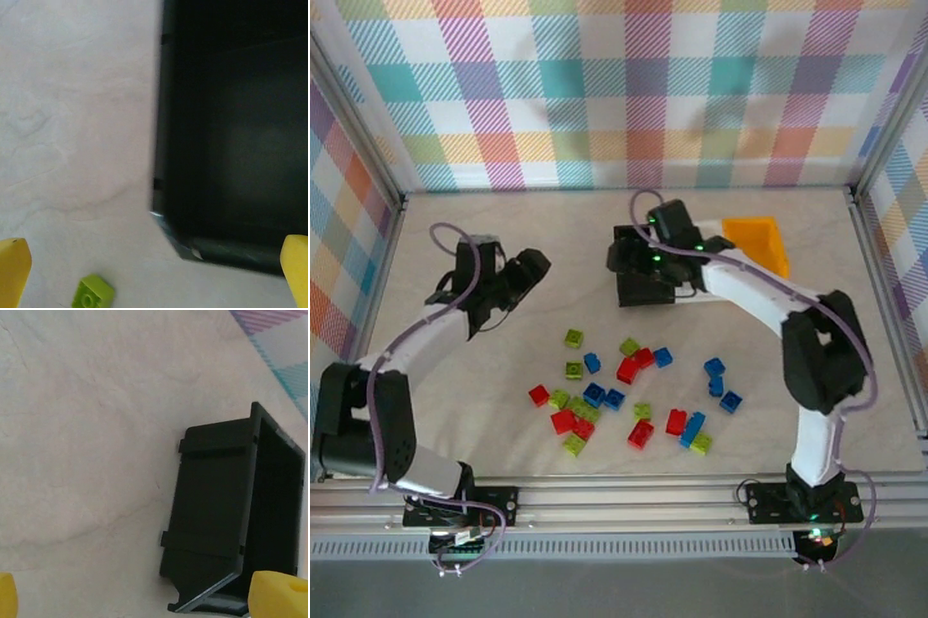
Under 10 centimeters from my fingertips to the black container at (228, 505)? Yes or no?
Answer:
no
